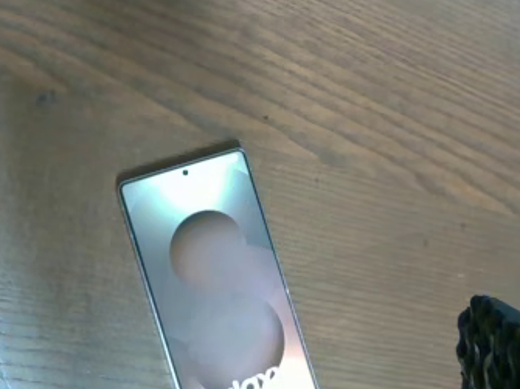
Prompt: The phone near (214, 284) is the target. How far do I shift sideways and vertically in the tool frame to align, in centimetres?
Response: 1.3 centimetres to the left / 12.3 centimetres down

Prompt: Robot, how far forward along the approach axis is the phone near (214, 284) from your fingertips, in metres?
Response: approximately 0.150 metres

